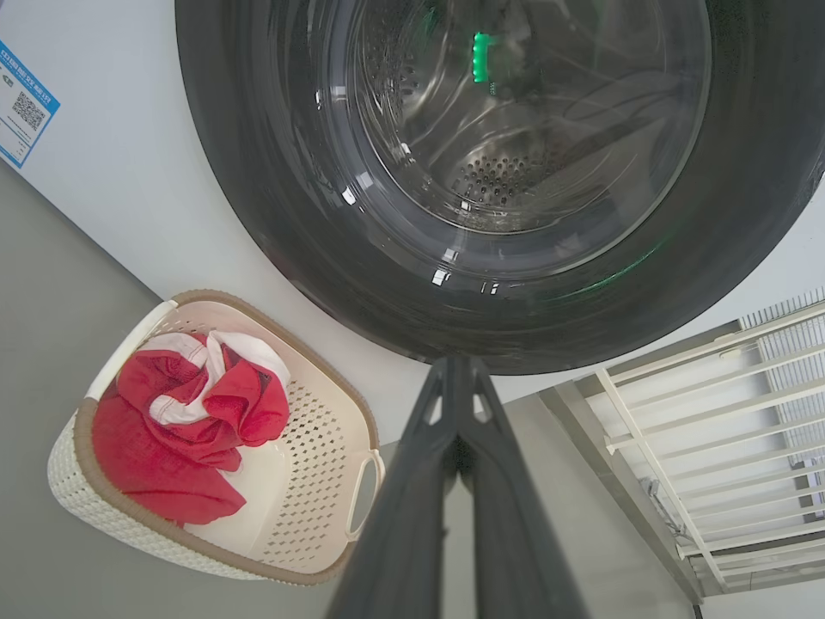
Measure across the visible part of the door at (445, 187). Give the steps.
Physical size ≈ 52.0 cm
Edges: (222, 187), (817, 187)
Size in pixels = 817 - 222 = 595 px
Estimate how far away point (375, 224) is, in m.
0.433
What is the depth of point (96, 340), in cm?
41.6
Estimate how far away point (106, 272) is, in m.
0.447
